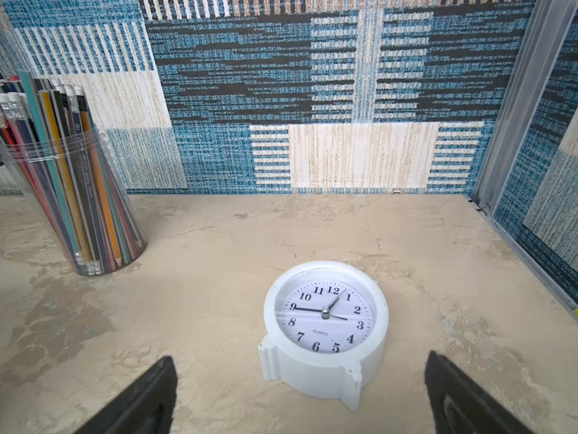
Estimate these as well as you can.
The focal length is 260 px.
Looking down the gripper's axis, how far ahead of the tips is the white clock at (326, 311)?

~0.111 m.

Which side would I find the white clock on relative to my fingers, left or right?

Right.

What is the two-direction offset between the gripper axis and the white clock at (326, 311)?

Right: 0.019 m; down: 0.076 m.

